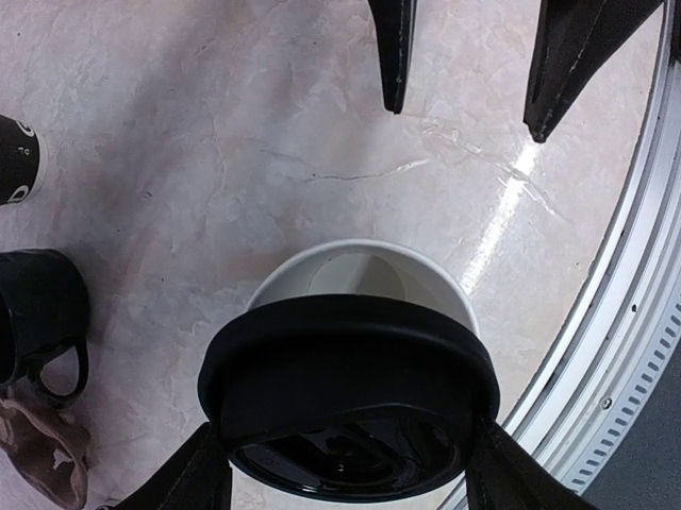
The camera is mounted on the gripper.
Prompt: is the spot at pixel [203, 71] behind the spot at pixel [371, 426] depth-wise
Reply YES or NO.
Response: YES

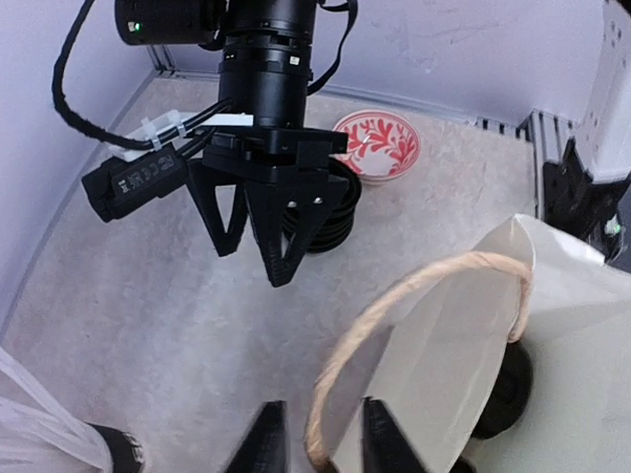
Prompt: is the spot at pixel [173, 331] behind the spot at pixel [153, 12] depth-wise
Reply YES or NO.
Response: YES

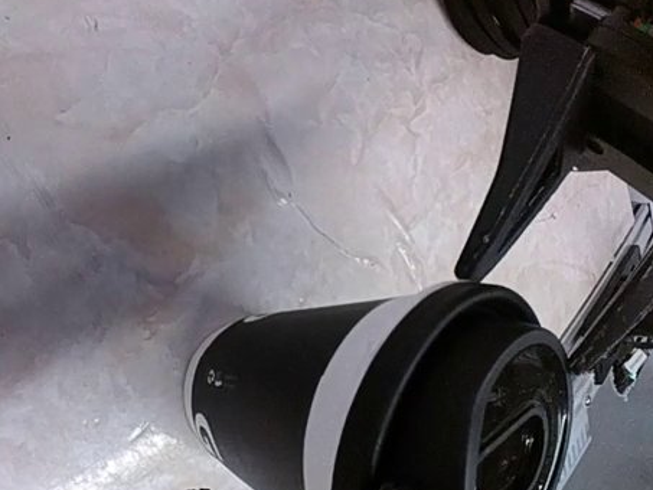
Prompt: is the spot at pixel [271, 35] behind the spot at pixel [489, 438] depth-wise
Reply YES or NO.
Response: YES

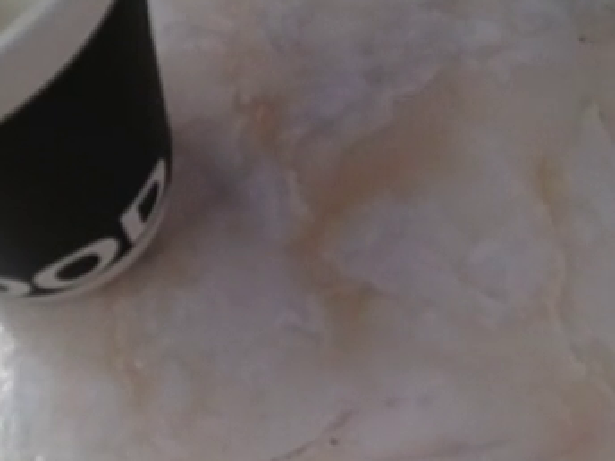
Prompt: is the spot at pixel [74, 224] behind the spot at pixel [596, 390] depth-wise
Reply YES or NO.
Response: NO

